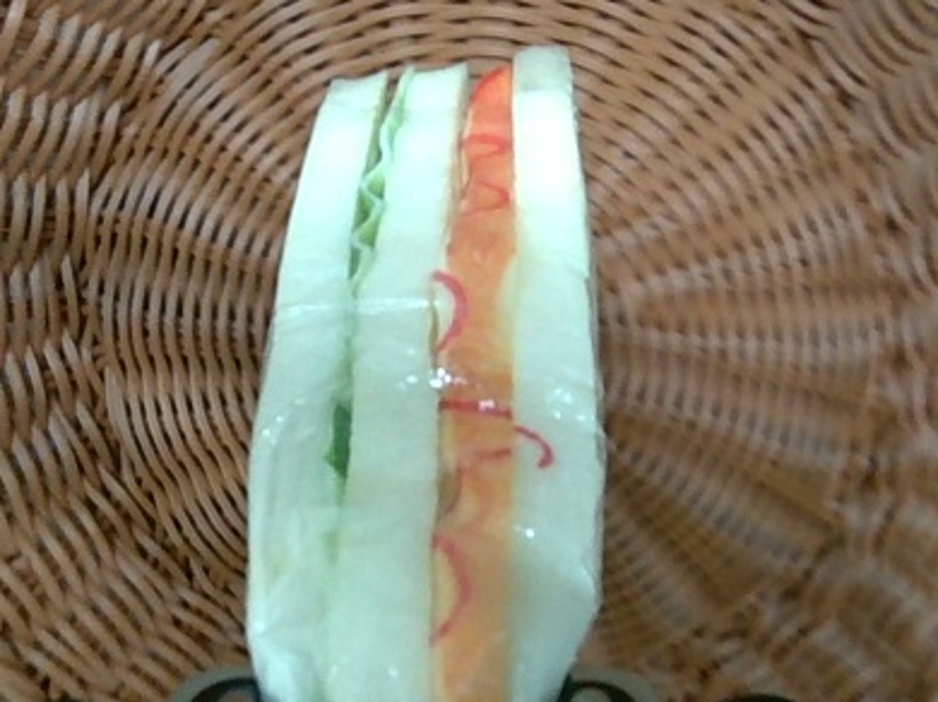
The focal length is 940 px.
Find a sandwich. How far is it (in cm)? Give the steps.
Position in the image: (434, 486)
Endpoints: (251, 466), (604, 473)
Apparent size = √((604 − 251)² + (473 − 466)²) = 353 px
Real size ≈ 5.0 cm
Distance = focal length × real size ÷ apparent size = 940 × 5.0 ÷ 353 = 13.3 cm
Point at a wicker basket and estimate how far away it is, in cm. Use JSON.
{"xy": [876, 219], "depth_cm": 23.6}
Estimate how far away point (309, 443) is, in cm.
13.1
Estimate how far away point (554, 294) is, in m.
0.142
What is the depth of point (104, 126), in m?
0.244
